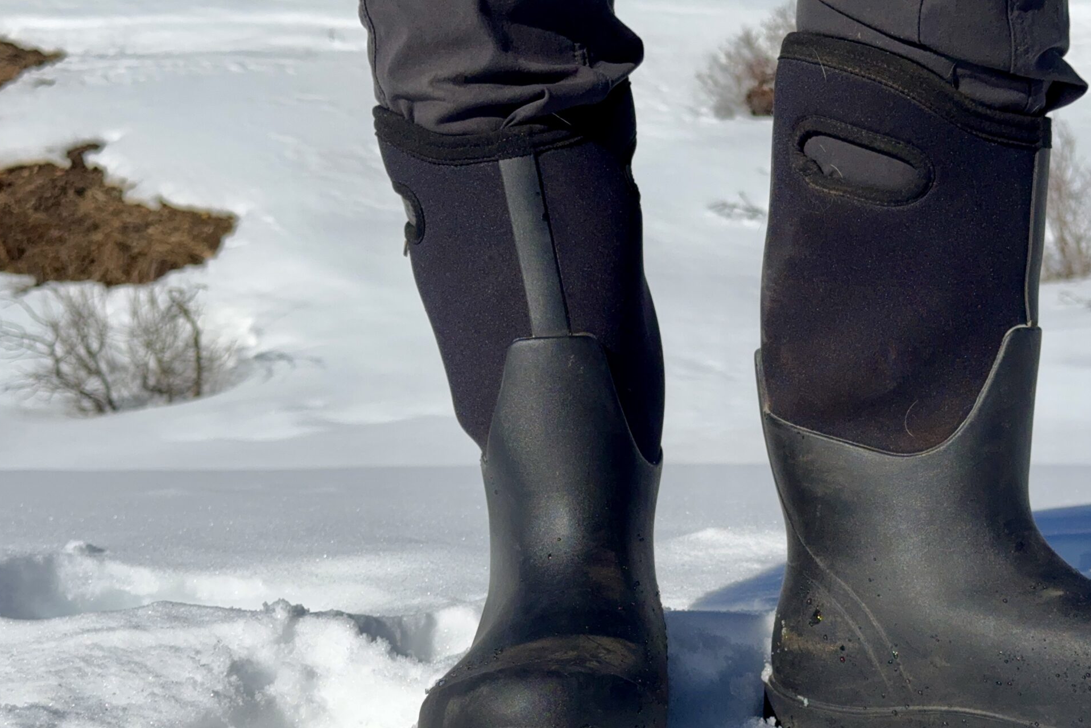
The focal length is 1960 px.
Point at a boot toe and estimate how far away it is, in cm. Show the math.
Location: (549, 698)
Edge pixels: (424, 704), (659, 695)
Apparent size = √((659 − 424)² + (704 − 695)²) = 235 px
Actual size ≈ 11.7 cm
Distance from the camera = focal length × actual size / apparent size = 1960 × 11.7 / 235 = 97.6 cm
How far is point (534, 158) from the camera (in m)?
1.090
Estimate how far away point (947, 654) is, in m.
1.046
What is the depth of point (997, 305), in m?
1.052
